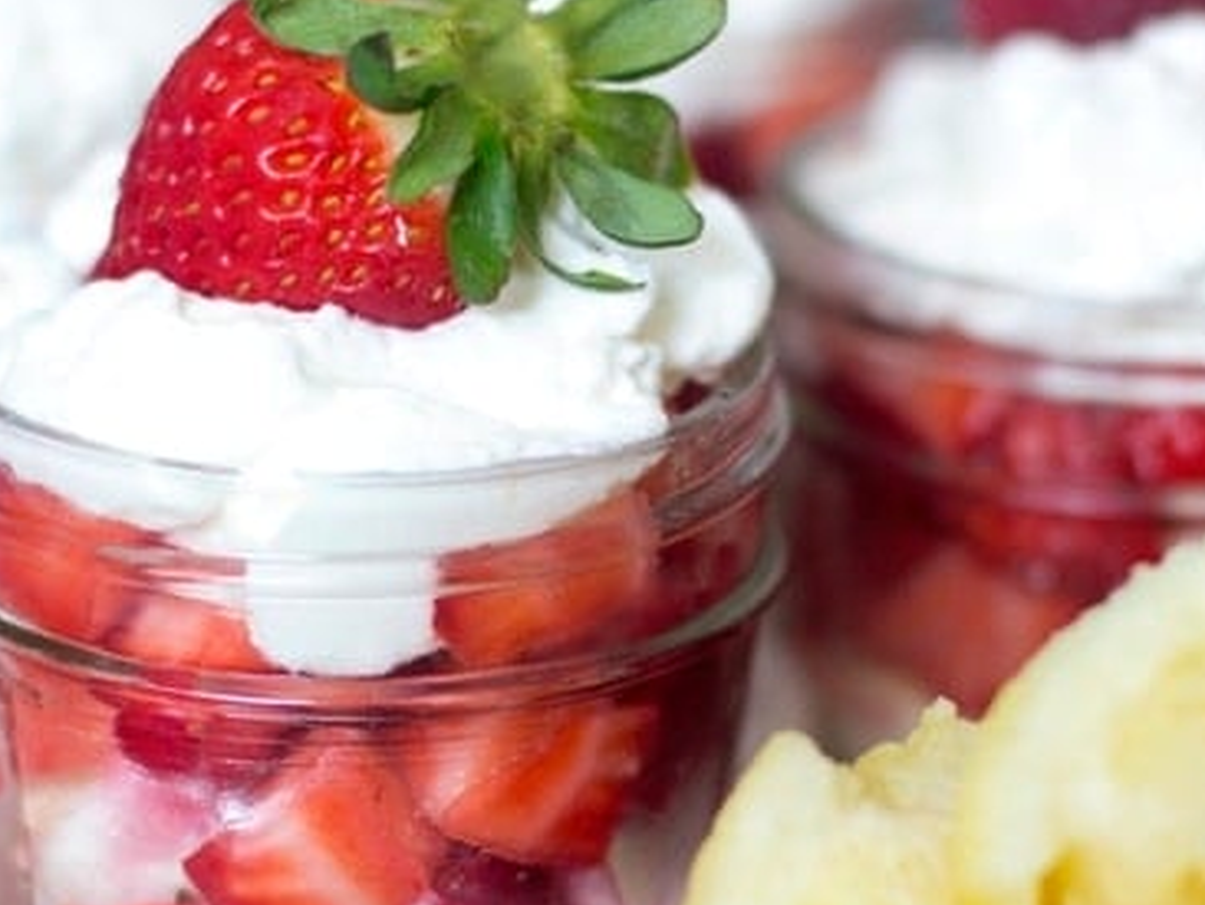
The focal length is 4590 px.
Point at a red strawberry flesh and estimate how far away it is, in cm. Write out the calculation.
Position in the image: (274, 189)
Endpoints: (149, 106), (455, 310)
Span in pixels = sqrt((455 - 149)**2 + (310 - 106)**2) = 368 px
Actual span ~ 3.0 cm
Distance from the camera = focal length * actual span / span in pixels = 4590 * 3.0 / 368 = 37.4 cm
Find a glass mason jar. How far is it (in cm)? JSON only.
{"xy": [347, 735], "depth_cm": 38.0}
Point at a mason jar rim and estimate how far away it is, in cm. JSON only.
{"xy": [347, 686], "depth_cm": 37.8}
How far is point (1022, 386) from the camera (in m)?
0.443
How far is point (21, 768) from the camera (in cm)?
39.7
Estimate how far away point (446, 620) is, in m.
0.378
